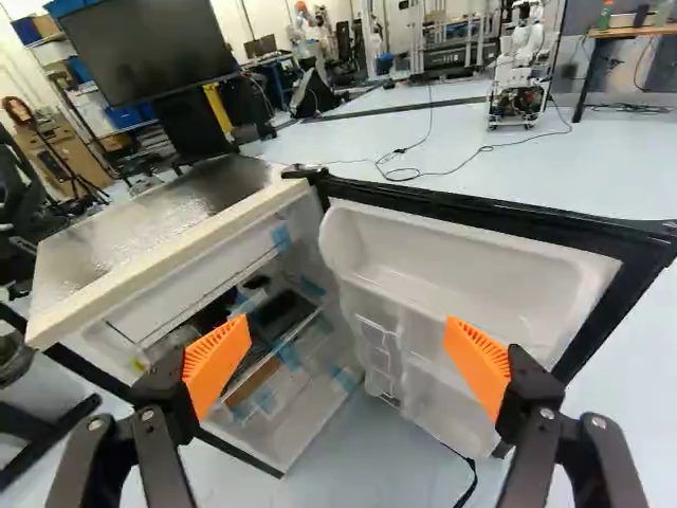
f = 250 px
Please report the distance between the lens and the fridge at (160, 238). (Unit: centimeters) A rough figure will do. 40 centimeters
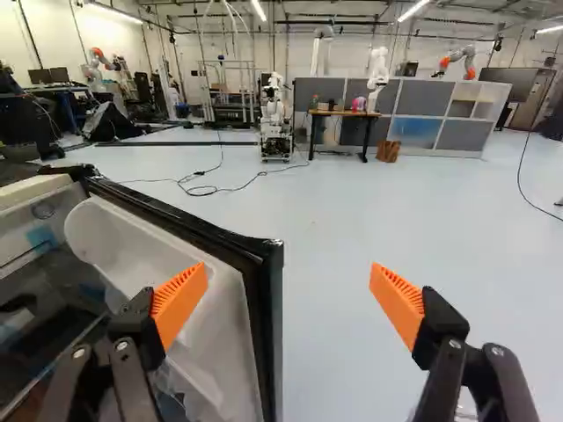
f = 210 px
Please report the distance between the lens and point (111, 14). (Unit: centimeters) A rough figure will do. 564 centimeters
